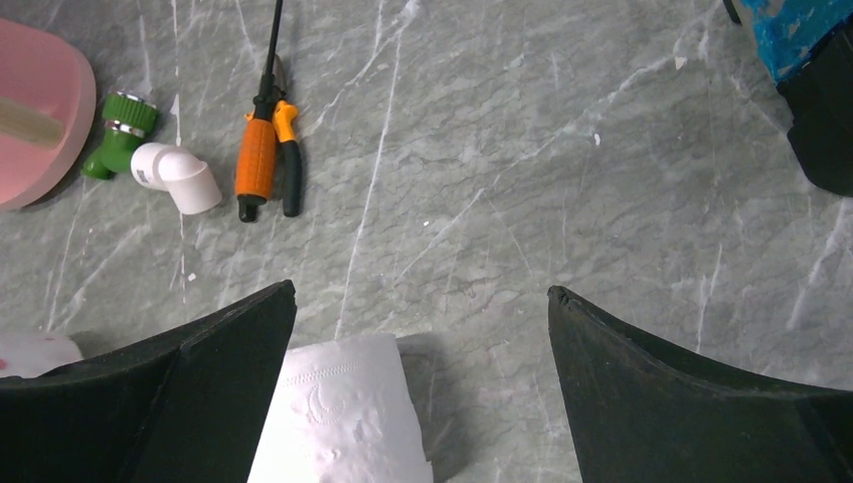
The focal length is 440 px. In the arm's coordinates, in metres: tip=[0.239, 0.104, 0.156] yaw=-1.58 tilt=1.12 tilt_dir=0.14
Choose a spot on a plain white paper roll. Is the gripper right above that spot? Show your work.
Plain white paper roll: at (342, 428)
Spot straight below the gripper: (492, 316)
Error right in the image ≈ -0.054 m
Error up in the image ≈ -0.056 m
Image right, in the arm's axes = (cos(yaw), sin(yaw)) = (cos(-1.58), sin(-1.58)) = (-0.009, -1.000)
Image up, in the arm's axes = (-sin(yaw), cos(yaw)) = (1.000, -0.009)
Move = error right * image right + error up * image up = -0.054 * (-0.009, -1.000) + (-0.056) * (1.000, -0.009) = (-0.056, 0.055) m
Target = tip + move = (0.239, 0.104) + (-0.056, 0.055) = (0.183, 0.159) m
Distance to move = sqrt((-0.056)^2 + 0.055^2) = 0.078 m
Lined up (within 0.02 m)? 0.078 >= 0.02, so no
